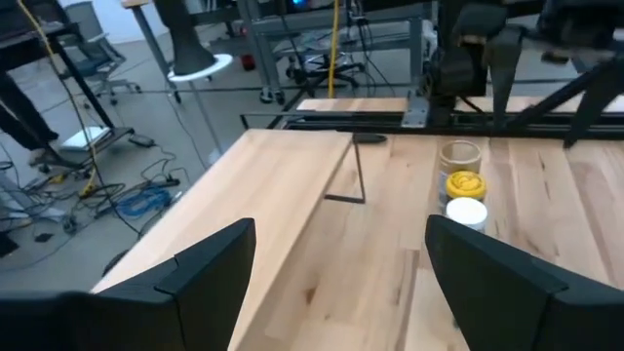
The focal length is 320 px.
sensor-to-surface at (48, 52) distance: 2116 millimeters.
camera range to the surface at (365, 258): 486 millimeters.
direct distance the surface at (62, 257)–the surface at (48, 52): 1399 millimeters.
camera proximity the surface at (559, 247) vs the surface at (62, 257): The surface at (559, 247).
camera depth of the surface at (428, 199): 559 millimeters.
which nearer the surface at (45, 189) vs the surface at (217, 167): The surface at (217, 167).
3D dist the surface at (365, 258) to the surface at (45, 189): 2920 millimeters.
